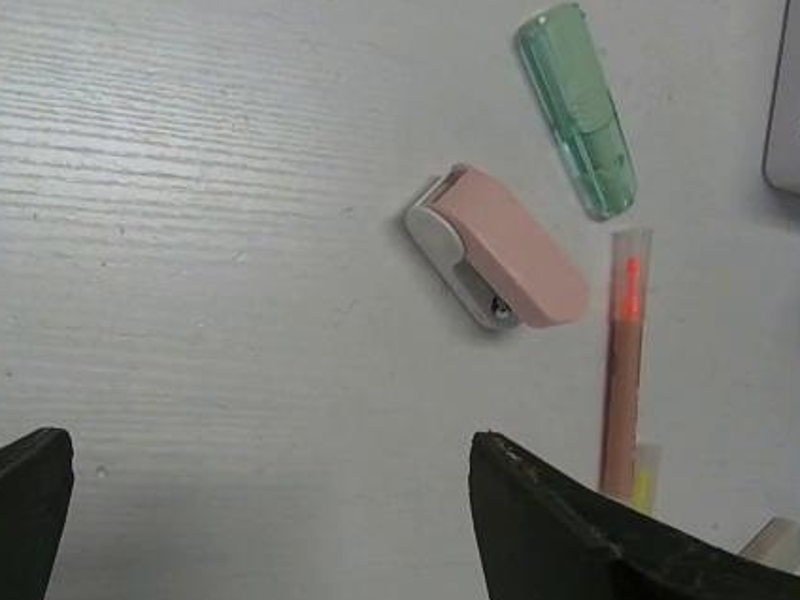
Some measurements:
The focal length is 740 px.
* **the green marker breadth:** 0.025 meters
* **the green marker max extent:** 0.084 meters
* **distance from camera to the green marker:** 0.281 meters
